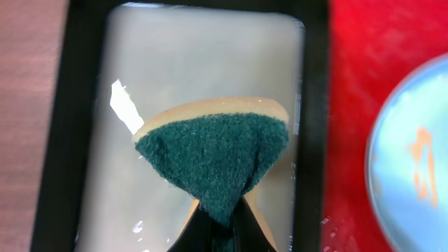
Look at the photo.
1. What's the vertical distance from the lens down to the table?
The camera is at 188 mm.
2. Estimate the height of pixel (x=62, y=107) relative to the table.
Its height is 32 mm.
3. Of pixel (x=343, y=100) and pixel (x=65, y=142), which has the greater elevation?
It's pixel (x=65, y=142).
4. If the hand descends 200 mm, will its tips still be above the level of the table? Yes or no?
no
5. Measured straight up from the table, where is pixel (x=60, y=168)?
It's 22 mm up.
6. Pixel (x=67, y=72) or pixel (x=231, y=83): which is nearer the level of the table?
Pixel (x=231, y=83) is lower.
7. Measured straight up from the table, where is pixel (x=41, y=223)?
Its height is 27 mm.
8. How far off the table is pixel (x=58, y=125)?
It's 32 mm up.
